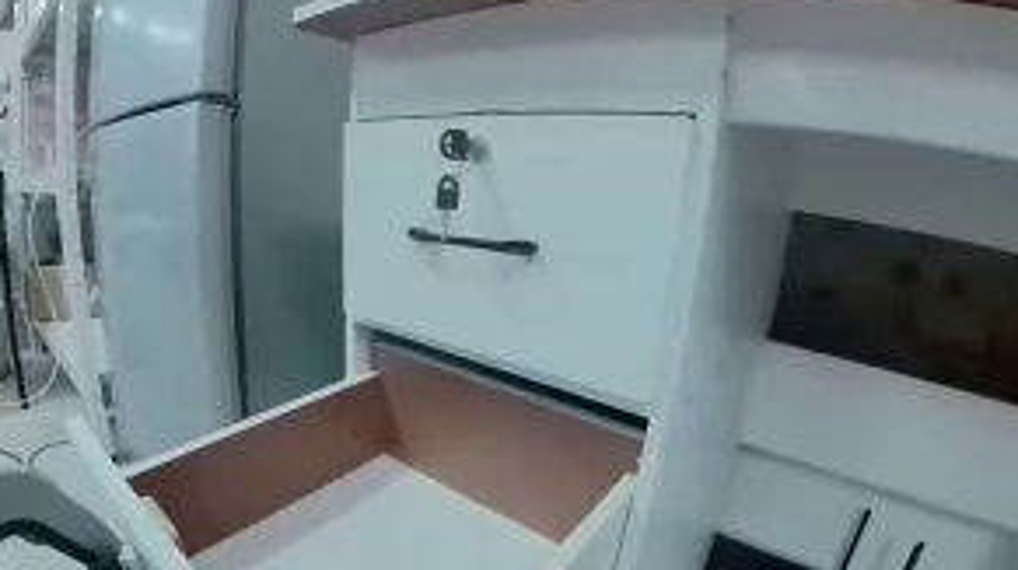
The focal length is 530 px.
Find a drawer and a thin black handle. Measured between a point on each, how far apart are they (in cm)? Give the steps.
Drawer: pixel (582, 201), depth ≈ 32.1 cm
Thin black handle: pixel (519, 250), depth ≈ 34.3 cm
Offset in the image plane ≈ 4.7 cm
Depth offset = 34.3 − 32.1 = 2.2 cm
Total distance = √(offset in the image plane² + depth offset²) = √(4.7² + 2.2²) = 5.2 cm
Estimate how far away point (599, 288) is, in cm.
32.6
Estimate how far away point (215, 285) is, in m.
0.60
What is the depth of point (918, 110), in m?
0.21
